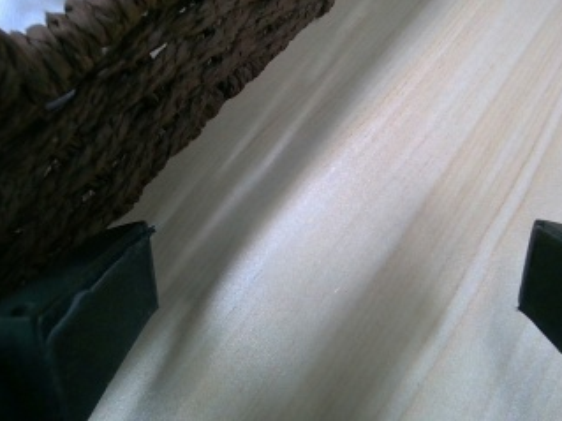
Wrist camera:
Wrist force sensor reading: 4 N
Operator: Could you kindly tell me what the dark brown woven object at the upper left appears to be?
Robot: It appears to be a wicker basket.
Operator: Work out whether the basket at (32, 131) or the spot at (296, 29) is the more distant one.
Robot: the spot at (296, 29)
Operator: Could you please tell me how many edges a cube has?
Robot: Twelve edges
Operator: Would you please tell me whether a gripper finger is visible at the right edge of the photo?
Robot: Yes, part of a dark gripper finger is visible at the right edge.
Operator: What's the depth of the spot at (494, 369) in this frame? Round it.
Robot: 0.11 meters
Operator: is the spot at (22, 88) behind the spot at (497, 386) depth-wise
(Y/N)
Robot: N
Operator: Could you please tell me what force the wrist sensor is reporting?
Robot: The wrist sensor is reporting a force of 4 N.
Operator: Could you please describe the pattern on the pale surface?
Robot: Streaky wood grain
